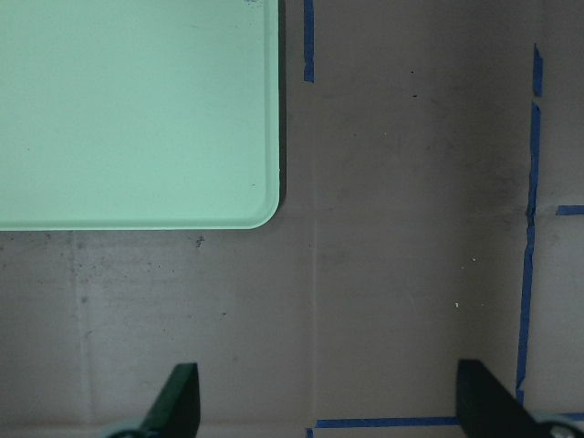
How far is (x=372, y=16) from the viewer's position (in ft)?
1.386

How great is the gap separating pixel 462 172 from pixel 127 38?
366mm

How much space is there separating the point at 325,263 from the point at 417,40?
0.247 m

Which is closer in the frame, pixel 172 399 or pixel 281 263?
pixel 172 399

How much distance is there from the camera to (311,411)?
46.6 centimetres

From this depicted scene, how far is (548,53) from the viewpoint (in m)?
0.432

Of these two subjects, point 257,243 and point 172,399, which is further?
point 257,243

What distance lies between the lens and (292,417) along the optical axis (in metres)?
0.467

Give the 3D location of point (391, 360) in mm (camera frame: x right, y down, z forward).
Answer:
(103, 159, 463)

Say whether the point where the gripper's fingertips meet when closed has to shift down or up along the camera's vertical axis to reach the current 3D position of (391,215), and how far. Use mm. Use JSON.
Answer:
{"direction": "up", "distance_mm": 60}

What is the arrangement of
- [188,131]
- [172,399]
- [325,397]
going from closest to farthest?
[172,399] < [188,131] < [325,397]

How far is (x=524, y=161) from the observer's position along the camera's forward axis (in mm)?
444

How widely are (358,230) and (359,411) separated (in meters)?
0.204

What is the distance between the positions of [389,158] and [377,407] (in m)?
0.275

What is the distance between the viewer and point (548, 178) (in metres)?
0.447

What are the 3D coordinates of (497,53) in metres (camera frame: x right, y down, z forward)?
(0.205, -0.167, 0.431)

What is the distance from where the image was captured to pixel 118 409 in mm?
461

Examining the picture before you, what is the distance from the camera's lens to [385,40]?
425 millimetres

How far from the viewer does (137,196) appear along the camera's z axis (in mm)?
432

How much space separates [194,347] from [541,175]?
1.354 feet

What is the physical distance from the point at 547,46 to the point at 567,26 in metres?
0.029

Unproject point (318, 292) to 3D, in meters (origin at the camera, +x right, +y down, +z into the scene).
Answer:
(0.023, 0.082, 0.452)

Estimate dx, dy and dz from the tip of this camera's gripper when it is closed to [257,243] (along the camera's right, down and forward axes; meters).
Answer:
(-0.053, -0.032, 0.284)

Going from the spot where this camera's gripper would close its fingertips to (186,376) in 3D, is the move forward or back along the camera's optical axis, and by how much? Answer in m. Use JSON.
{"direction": "back", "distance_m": 0.027}

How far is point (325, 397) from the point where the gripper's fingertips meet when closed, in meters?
0.337

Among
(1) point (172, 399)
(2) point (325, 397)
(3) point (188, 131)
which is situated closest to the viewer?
(1) point (172, 399)
